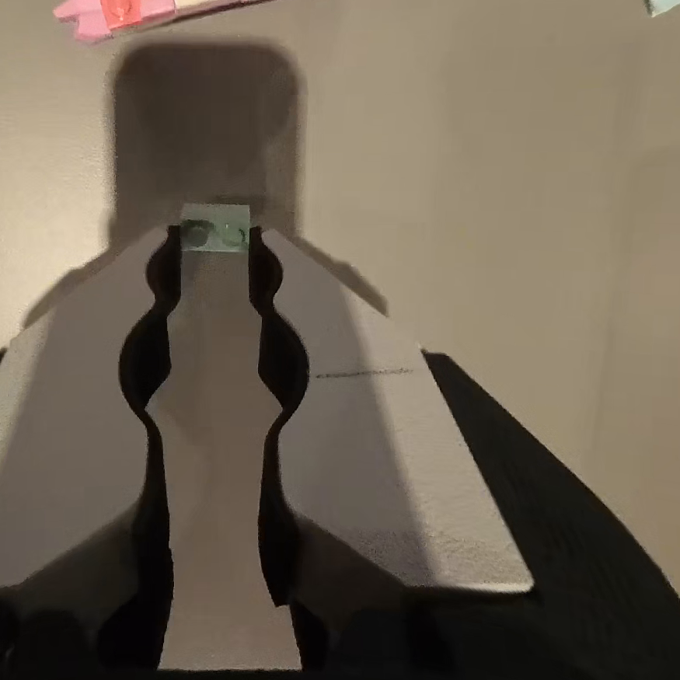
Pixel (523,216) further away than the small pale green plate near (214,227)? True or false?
True.
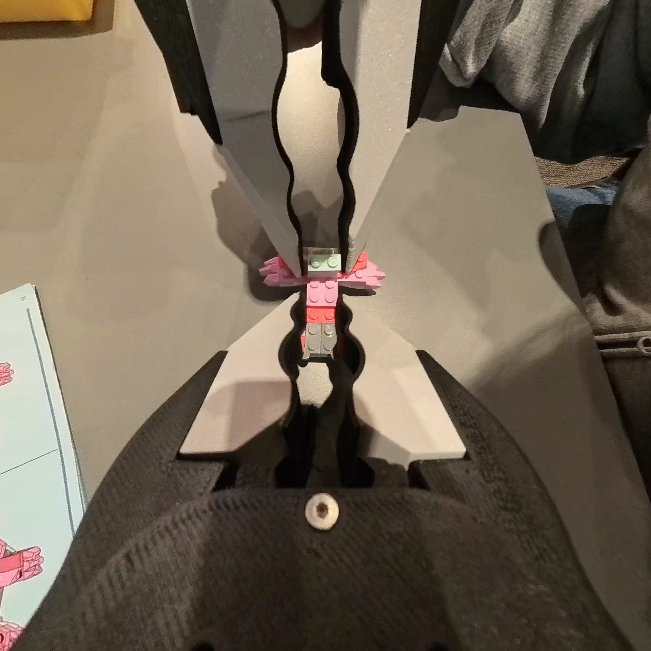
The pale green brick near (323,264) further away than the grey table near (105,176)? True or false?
False.
